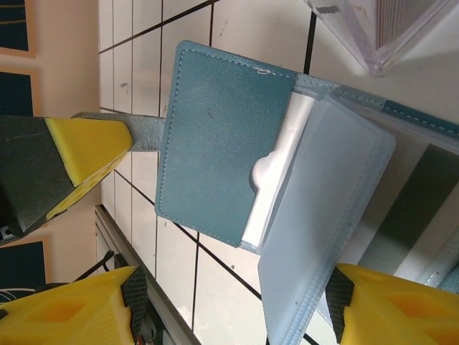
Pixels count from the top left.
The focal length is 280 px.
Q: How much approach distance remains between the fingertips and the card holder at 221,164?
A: approx. 6.8 cm
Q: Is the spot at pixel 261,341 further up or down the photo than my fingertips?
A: down
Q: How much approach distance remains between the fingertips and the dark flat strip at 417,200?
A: approx. 2.2 cm
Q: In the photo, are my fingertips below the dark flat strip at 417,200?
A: yes
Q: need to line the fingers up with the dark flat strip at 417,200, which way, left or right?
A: right
